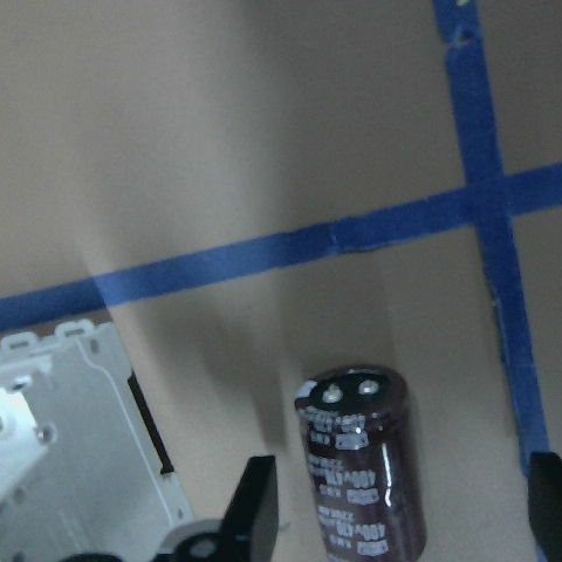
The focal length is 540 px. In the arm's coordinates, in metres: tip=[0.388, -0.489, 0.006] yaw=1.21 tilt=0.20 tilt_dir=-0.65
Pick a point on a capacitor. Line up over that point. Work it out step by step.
Capacitor: pixel (362, 463)
Where the gripper would land: (399, 477)
Error right in the picture ~ -0.010 m
Error up in the picture ~ 0.021 m
Picture right, in the arm's axes = (cos(yaw), sin(yaw)) = (cos(1.21), sin(1.21)) = (0.353, 0.936)
Picture up, in the arm's axes = (-sin(yaw), cos(yaw)) = (-0.936, 0.353)
Move = error right * picture right + error up * picture up = -0.010 * (0.353, 0.936) + 0.021 * (-0.936, 0.353) = (-0.023, -0.002) m
Goal = tip + move = (0.388, -0.489) + (-0.023, -0.002) = (0.365, -0.491) m
Length of the move = sqrt((-0.023)**2 + (-0.002)**2) = 0.023 m
Lined up before the move (within 0.02 m)? 0.023 >= 0.02, so no
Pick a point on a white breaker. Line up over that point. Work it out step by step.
White breaker: pixel (49, 457)
Where the gripper would land: (399, 477)
Error right in the picture ~ -0.079 m
Error up in the picture ~ 0.030 m
Picture right, in the arm's axes = (cos(yaw), sin(yaw)) = (cos(1.21), sin(1.21)) = (0.353, 0.936)
Picture up, in the arm's axes = (-sin(yaw), cos(yaw)) = (-0.936, 0.353)
Move = error right * picture right + error up * picture up = -0.079 * (0.353, 0.936) + 0.030 * (-0.936, 0.353) = (-0.056, -0.063) m
Goal = tip + move = (0.388, -0.489) + (-0.056, -0.063) = (0.332, -0.552) m
Length of the move = sqrt((-0.056)**2 + (-0.063)**2) = 0.084 m
Lined up before the move (within 0.02 m)? 0.084 >= 0.02, so no
